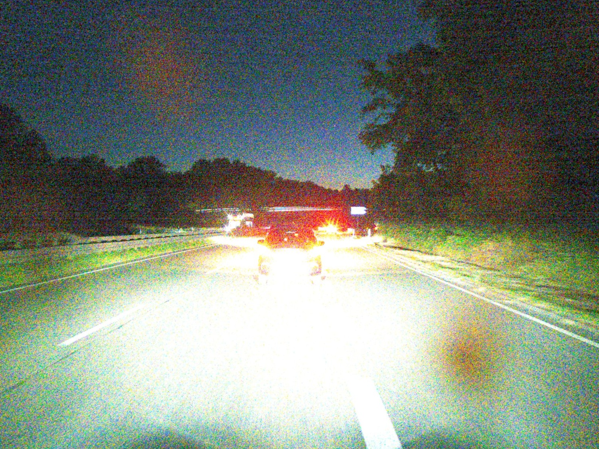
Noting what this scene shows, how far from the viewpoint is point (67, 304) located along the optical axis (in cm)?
1225

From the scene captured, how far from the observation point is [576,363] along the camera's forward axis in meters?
7.39

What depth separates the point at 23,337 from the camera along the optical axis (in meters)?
8.78

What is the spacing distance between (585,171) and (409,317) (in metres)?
11.1

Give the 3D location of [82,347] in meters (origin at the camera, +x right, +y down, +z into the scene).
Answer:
(-2.69, 1.46, 8.03)

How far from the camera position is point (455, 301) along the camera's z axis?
1342 centimetres

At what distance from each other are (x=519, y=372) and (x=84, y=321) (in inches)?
258

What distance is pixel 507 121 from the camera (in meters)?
20.6

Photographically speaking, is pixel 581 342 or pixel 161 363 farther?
pixel 581 342

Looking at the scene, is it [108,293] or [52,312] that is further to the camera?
[108,293]

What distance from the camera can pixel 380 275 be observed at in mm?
20510

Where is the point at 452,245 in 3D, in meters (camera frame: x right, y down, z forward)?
(7.04, 0.95, 29.77)

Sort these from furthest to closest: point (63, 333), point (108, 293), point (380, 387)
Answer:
point (108, 293) → point (63, 333) → point (380, 387)

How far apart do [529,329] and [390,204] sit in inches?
2184

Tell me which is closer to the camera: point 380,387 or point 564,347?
point 380,387

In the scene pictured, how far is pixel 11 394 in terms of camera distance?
583cm

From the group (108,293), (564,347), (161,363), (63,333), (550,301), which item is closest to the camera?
(161,363)

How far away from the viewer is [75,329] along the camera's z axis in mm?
9351

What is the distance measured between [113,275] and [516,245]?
1430 centimetres

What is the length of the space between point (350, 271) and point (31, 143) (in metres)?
55.4

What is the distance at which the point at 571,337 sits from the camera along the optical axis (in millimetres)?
9158

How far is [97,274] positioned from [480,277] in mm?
11062

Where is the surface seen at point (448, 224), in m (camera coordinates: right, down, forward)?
(7.67, -0.02, 33.20)
